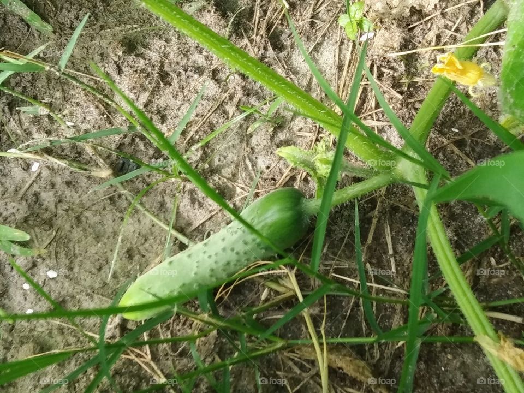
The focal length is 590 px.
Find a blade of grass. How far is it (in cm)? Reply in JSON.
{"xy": [336, 161], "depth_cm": 23.7}
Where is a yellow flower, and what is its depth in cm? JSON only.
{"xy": [463, 71], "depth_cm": 26.0}
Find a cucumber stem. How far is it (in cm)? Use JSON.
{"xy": [350, 191], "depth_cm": 29.2}
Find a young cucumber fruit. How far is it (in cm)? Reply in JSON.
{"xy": [222, 252], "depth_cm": 29.2}
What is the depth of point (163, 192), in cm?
34.2
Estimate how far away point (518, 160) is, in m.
0.191
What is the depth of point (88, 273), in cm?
33.4
